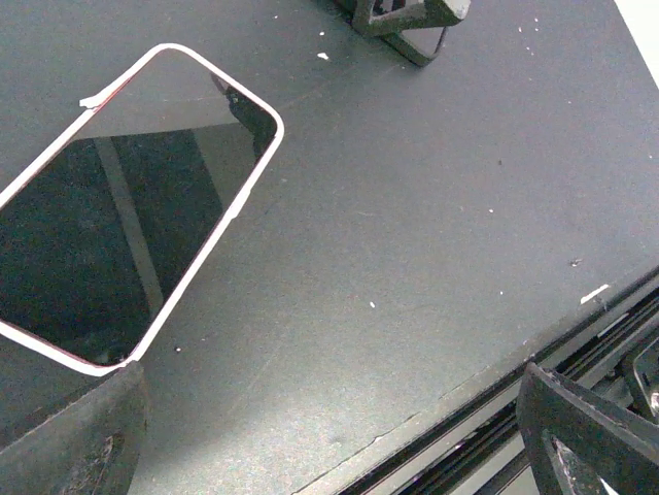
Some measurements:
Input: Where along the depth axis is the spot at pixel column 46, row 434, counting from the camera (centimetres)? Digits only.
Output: 6.5
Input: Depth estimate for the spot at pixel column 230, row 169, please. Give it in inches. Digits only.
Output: 7.7
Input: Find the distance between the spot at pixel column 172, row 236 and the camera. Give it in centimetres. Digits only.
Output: 17.6
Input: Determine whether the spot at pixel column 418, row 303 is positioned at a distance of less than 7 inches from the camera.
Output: no
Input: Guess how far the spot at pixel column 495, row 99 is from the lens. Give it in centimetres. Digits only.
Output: 33.7
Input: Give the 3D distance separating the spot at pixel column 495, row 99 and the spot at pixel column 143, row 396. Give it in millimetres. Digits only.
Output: 344
